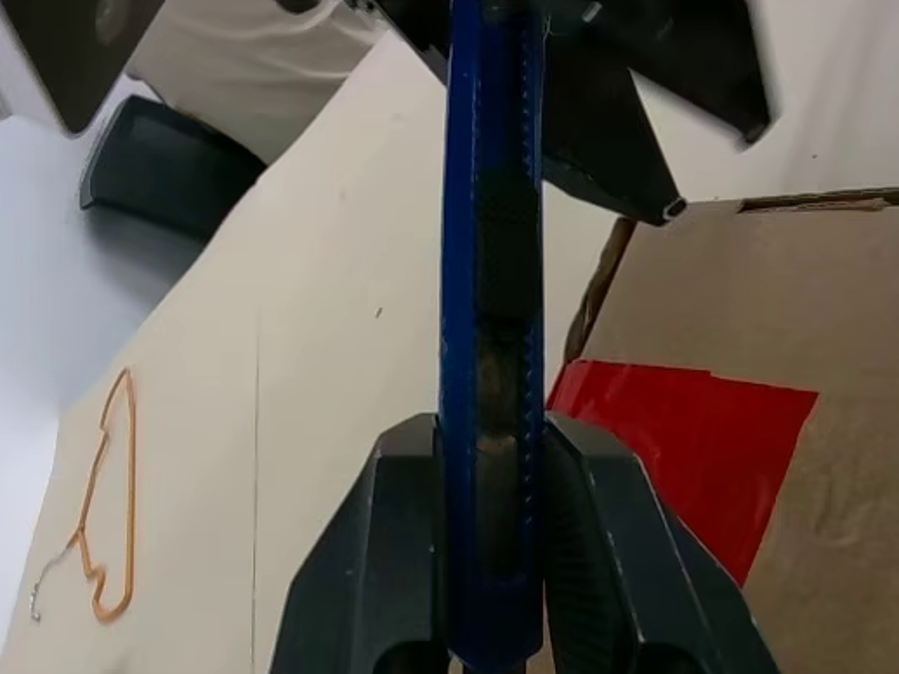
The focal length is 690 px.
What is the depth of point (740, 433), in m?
0.141
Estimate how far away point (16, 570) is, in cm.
66.9
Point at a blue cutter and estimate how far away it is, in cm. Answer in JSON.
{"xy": [488, 323], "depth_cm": 8.9}
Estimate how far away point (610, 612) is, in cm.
6.2
